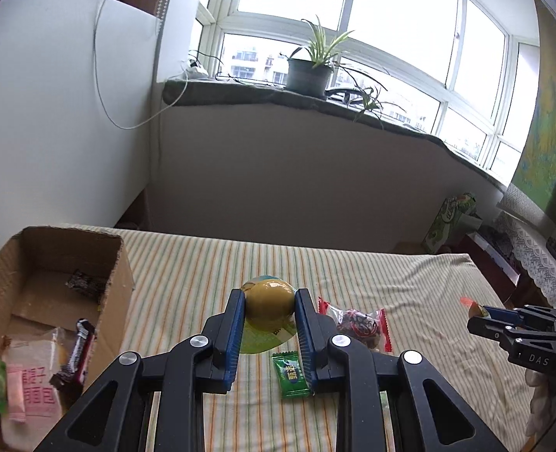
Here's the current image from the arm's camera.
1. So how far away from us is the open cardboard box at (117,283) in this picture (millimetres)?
165 mm
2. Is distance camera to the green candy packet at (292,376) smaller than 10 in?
yes
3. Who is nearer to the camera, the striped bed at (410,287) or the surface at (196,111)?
the striped bed at (410,287)
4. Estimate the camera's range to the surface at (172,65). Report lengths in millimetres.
586 mm
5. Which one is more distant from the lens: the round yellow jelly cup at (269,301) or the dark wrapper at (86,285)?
the dark wrapper
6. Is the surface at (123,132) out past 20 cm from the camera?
yes
